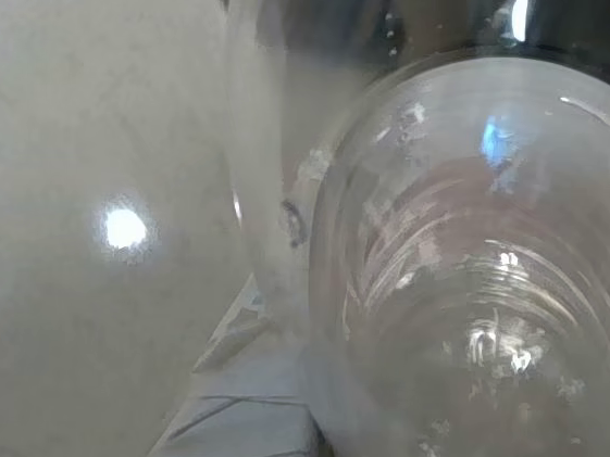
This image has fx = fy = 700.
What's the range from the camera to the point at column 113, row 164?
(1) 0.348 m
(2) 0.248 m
2
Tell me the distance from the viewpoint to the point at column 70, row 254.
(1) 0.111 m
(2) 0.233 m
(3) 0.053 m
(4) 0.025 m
2
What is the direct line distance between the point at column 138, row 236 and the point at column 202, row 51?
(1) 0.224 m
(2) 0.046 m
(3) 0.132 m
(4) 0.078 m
4
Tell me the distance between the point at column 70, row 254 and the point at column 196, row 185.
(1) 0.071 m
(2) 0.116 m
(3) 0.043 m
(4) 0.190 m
3
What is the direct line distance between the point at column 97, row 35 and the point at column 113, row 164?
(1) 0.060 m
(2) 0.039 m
1
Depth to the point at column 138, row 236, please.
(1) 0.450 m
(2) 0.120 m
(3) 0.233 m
3
